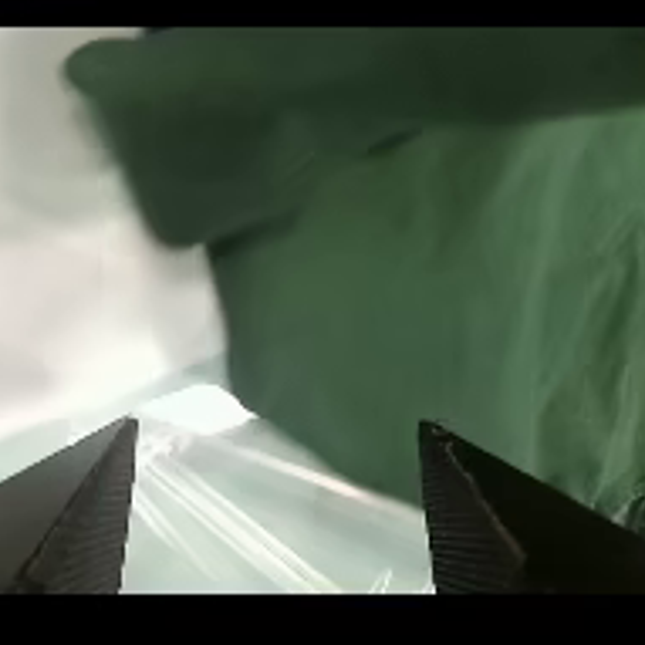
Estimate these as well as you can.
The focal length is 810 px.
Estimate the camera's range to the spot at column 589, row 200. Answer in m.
0.296 m
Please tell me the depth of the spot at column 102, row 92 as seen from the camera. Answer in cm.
15.7 cm
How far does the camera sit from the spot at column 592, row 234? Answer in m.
0.306 m
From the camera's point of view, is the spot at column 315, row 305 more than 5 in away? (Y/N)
Y
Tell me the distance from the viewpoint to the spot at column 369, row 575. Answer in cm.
29.2 cm
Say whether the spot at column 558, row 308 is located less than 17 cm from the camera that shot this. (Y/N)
N
